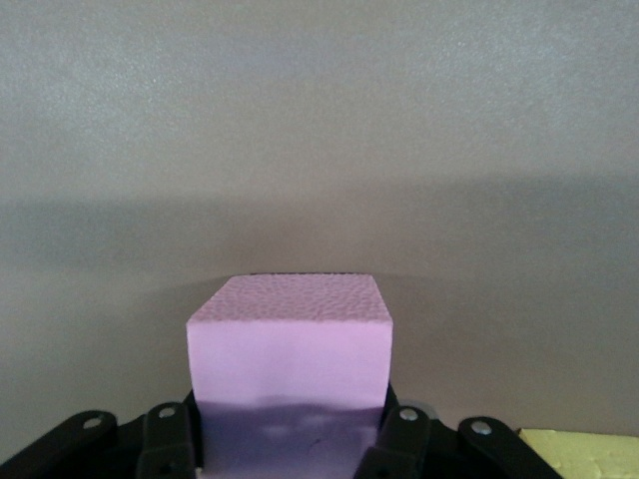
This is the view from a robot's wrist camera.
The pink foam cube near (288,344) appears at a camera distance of 0.113 metres.
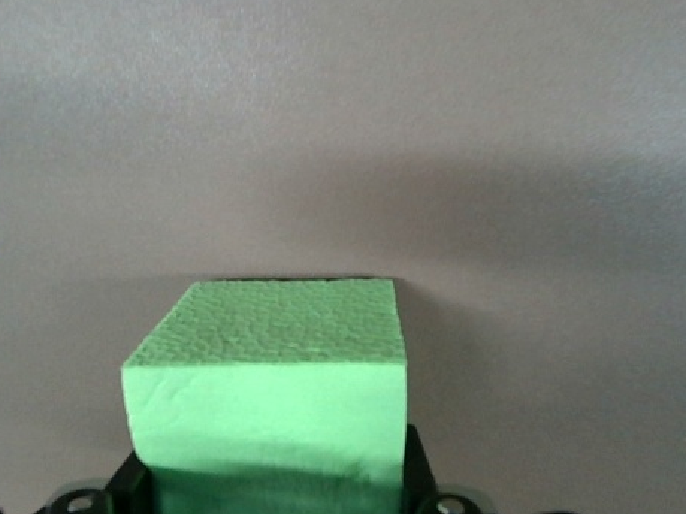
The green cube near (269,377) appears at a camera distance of 0.120 metres.
